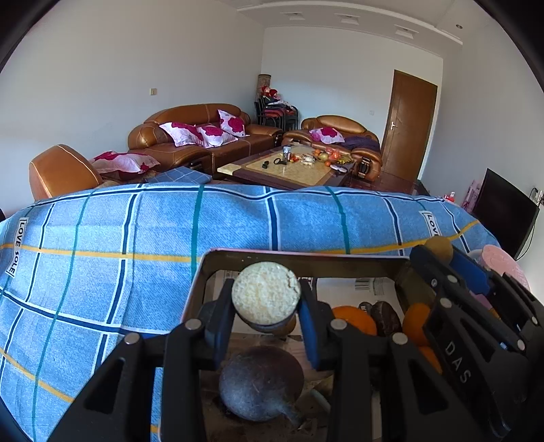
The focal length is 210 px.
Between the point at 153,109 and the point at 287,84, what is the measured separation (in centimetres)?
269.6

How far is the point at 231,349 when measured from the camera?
13.9cm

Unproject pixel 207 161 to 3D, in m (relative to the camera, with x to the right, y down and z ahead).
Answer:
(-0.559, -0.678, 1.859)

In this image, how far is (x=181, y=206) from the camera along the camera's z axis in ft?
0.668

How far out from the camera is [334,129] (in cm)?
296.5

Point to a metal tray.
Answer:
(204, 272)

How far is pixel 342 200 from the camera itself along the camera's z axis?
0.232 metres

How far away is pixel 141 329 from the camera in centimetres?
14.0

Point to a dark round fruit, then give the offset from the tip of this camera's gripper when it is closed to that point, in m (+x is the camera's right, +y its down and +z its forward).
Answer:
(262,383), offset (-0.002, 0.039, -0.048)

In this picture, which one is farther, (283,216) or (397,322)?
(283,216)

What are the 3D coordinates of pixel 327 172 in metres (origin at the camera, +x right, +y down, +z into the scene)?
(0.469, -0.451, 1.483)

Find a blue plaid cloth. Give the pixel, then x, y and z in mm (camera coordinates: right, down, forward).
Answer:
(102, 258), at (-177, 28, 173)

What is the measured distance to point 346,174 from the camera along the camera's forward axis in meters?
1.589

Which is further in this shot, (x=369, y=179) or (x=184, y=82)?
(x=369, y=179)

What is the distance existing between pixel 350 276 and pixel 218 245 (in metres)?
0.132

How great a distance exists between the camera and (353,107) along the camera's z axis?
310.5 centimetres

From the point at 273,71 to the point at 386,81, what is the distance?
88.01 inches

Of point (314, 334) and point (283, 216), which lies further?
point (283, 216)

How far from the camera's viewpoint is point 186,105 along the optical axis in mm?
2222

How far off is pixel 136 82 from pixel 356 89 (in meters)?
3.530
